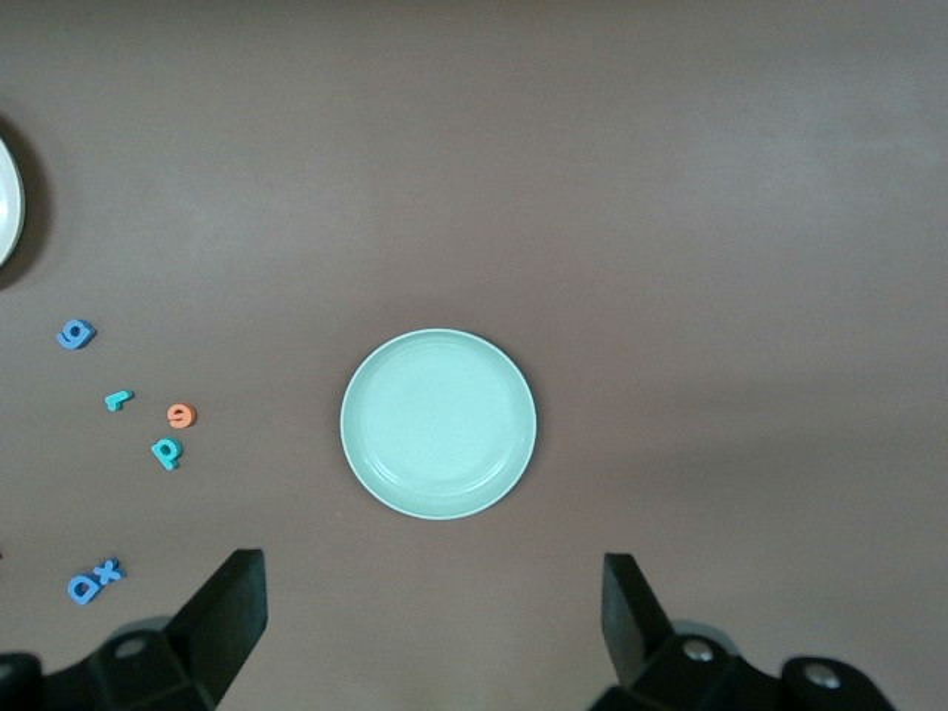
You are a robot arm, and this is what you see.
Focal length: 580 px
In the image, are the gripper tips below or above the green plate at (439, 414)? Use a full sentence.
In the image, the gripper tips are below the green plate at (439, 414).
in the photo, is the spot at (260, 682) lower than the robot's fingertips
Yes.
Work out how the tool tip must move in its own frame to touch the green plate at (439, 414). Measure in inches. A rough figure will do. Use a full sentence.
The hand-frame displacement from the fingertips to the green plate at (439, 414) is 1 in to the left, 2 in down and 17 in forward.
